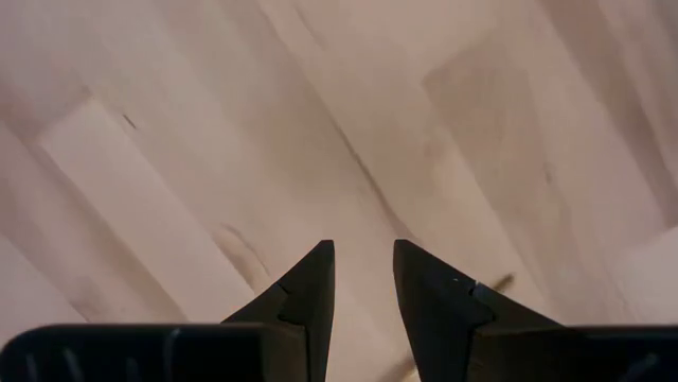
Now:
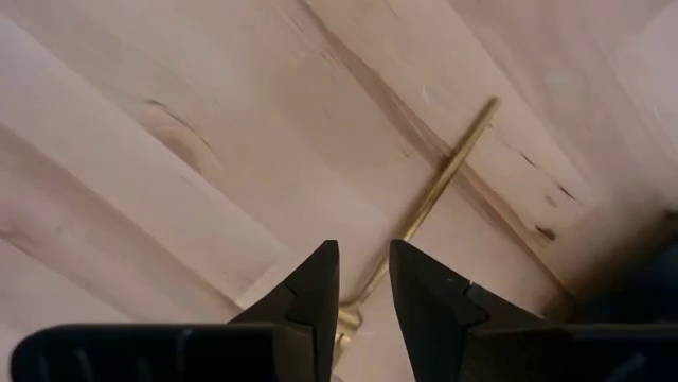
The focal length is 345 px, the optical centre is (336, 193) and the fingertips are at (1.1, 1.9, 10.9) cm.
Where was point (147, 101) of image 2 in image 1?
[225, 226]
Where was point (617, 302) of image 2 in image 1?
out of view
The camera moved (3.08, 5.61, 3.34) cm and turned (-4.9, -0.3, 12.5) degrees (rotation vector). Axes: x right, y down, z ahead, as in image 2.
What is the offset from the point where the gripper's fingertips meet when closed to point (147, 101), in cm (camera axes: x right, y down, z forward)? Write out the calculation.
Same point in image 1: (225, 226)
Lens distortion: small
With the camera's turn undone = (225, 226) rotated by (4.9, 0.3, -12.5) degrees = (234, 219)
Parallax in y = 219 - 101 = 118 px
Pixels from centre = 219 - 193 = 26 px
Depth = (focal length * move down - pixels from centre * move ahead) / parallax = (345 * 5.61 - 26 * 3.34) / 118 = (1935.45 - 86.84) / 118 = 1848.61 / 118 = 15.7 cm
Right of the camera = (x - centre x) * depth / focal length = (147 - 336) * 15.7 / 345 = -8.6 cm
Down from the camera = (y - centre y) * depth / focal length = (101 - 193) * 15.7 / 345 = -4.2 cm
From the fingertips = (right, down, depth) - fingertips = (-8.6, -4.2, 15.7) - (1.1, 1.9, 10.9) = (-9.7, -6.1, 4.8) cm
Would closing now pinch that exact spot? no
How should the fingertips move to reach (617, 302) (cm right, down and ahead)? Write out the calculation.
Same point in image 1: out of view, so can't triangulate
Estimated depth ~ 19.7 cm
Right of the camera ~ 16.3 cm
Down from the camera ~ 6.4 cm
From the fingertips = (right, down, depth) - fingertips = (16.3, 6.4, 19.7) - (1.1, 1.9, 10.9) = (15.2, 4.5, 8.8) cm
Would closing now pinch that exact spot? no
